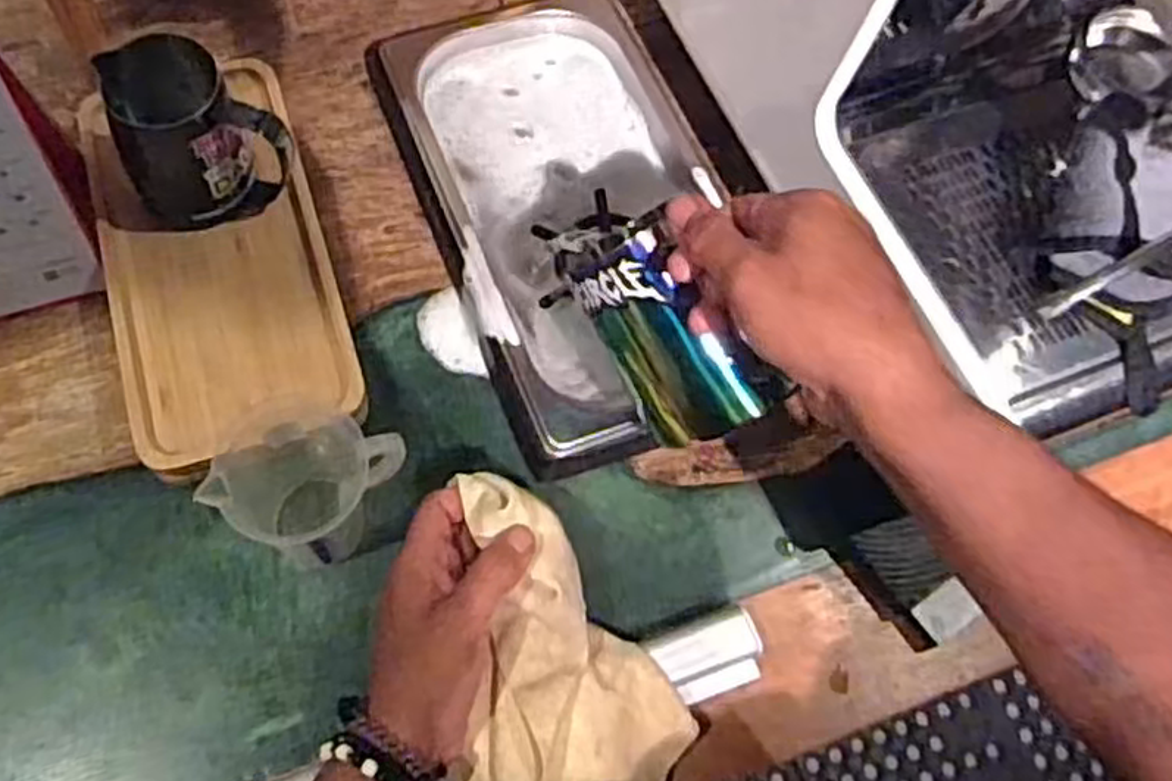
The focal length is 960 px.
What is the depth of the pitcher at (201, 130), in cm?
58.5
